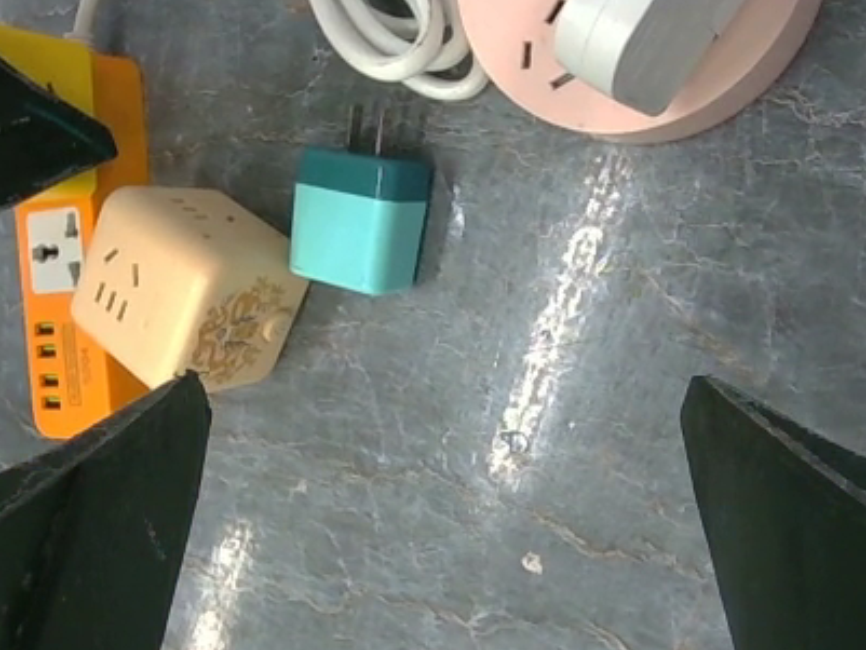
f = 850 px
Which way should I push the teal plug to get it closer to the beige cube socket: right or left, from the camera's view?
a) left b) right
a
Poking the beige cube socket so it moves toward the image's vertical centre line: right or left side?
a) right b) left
b
